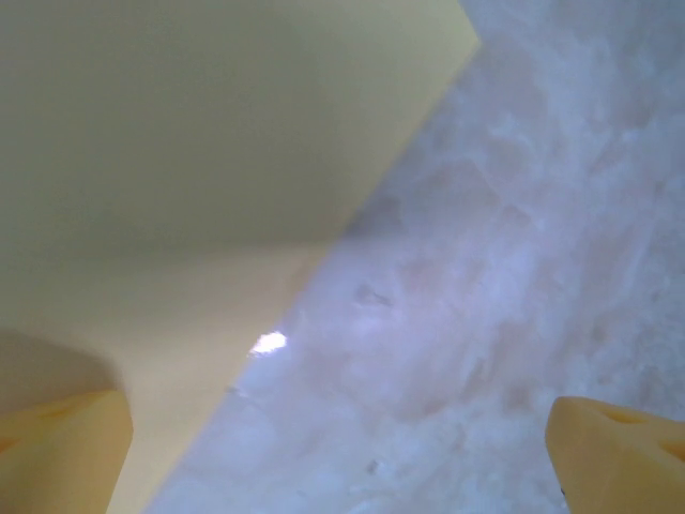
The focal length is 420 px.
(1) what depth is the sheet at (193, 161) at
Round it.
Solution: ~4 inches
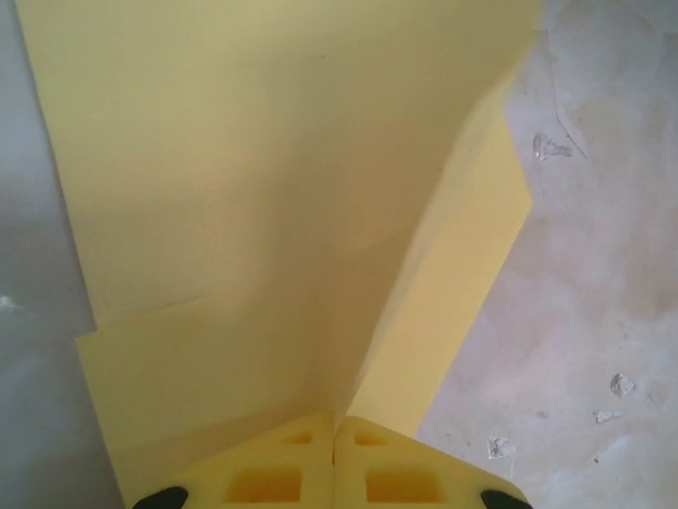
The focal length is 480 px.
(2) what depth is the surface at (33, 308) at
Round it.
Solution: ~3 inches
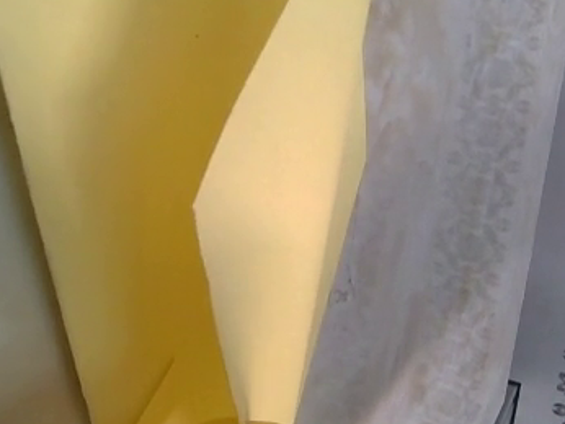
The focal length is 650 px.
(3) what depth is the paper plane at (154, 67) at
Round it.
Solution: ~3 inches
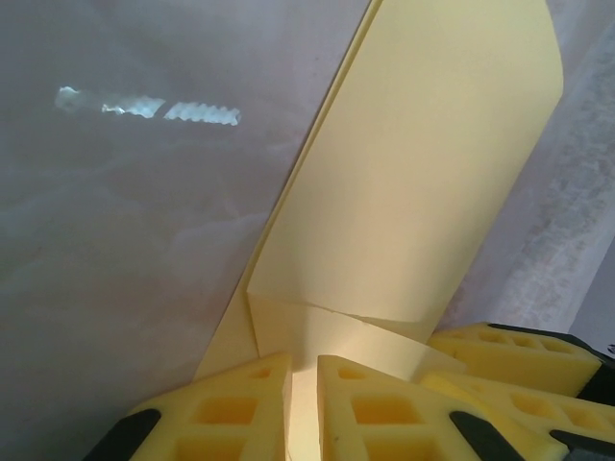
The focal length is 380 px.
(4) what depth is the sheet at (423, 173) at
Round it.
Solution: ~4 inches
